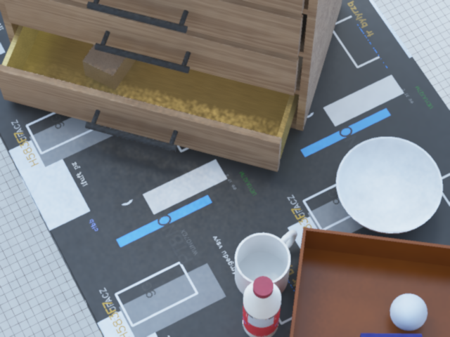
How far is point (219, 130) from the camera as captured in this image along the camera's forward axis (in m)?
1.98

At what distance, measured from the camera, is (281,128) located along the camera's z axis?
1997mm

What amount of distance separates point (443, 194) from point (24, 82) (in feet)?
2.31

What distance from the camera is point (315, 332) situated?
194.8 centimetres

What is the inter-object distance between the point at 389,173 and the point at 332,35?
281mm

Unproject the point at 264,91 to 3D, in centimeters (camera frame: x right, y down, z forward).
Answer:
(6.6, -13.0, 211.8)

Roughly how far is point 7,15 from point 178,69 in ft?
1.04

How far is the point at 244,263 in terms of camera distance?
1997mm

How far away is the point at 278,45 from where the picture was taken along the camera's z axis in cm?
186.3

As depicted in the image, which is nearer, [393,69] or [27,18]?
[27,18]

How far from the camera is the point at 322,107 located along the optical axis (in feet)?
6.96

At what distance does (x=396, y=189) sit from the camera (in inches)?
80.79

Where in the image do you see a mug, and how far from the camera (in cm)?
(264,259), 200.0 cm

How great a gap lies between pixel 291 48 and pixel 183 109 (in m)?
0.31

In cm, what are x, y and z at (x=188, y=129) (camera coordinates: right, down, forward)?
(-5.9, -6.2, 201.2)

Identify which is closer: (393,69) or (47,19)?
(47,19)

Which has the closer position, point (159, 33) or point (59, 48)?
point (159, 33)

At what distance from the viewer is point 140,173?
6.793ft

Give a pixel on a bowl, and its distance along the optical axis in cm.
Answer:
(389, 184), 205.5 cm
